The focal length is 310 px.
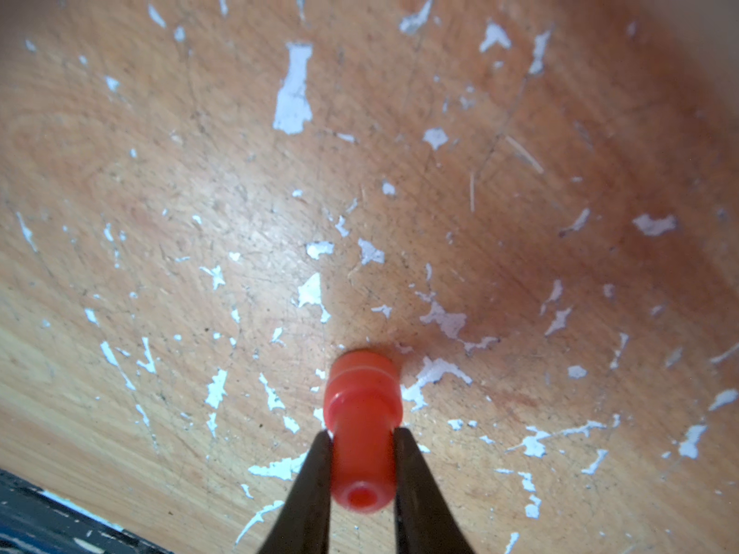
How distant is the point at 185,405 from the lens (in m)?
0.128

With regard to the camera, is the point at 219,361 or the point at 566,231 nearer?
the point at 566,231

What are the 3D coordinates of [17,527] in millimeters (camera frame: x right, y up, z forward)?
(-207, -138, 183)

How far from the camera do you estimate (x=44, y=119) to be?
8.4cm

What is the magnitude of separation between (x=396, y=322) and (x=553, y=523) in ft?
0.407

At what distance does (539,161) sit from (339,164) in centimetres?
5.2

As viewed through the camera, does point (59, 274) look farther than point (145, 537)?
No

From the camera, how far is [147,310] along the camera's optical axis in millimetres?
109

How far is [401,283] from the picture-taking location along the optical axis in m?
0.098

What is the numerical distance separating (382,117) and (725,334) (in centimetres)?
12.2

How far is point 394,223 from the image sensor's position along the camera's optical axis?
3.54 inches

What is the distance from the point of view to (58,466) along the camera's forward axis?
153mm

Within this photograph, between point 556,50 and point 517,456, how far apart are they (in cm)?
13.1

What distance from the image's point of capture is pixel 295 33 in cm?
7.2

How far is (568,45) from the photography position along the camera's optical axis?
0.070m

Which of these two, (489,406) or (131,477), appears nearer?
(489,406)

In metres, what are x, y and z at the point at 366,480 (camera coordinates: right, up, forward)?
(-0.001, -0.048, 0.080)

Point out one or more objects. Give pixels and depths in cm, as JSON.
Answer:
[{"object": "red stamp", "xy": [360, 412], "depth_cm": 9.3}]
